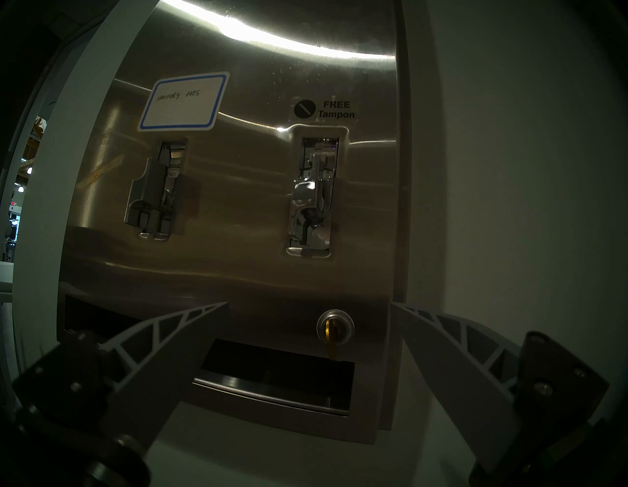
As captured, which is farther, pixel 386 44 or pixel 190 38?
pixel 190 38

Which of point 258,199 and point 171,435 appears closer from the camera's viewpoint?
point 258,199

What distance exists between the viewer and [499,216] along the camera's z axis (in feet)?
0.625

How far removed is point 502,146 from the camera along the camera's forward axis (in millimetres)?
199

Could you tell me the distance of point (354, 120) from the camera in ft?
0.544

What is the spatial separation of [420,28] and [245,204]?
29.3cm

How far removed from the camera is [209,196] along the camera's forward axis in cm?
17.6

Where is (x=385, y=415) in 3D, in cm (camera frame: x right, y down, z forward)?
(6.2, 14.2, 17.7)

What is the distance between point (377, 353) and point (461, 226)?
13.2 cm

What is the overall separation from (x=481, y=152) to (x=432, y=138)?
48 mm

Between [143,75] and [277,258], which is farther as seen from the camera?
[143,75]

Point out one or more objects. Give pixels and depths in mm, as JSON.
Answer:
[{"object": "round lock", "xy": [339, 325], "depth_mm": 145}]

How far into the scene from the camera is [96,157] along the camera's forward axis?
196 mm

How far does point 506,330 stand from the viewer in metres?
0.175

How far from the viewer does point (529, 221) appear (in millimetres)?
185

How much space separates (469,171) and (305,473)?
311 mm

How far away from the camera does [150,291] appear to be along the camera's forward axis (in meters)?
0.155

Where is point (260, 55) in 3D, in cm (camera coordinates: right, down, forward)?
(-4.2, -15.9, 18.5)
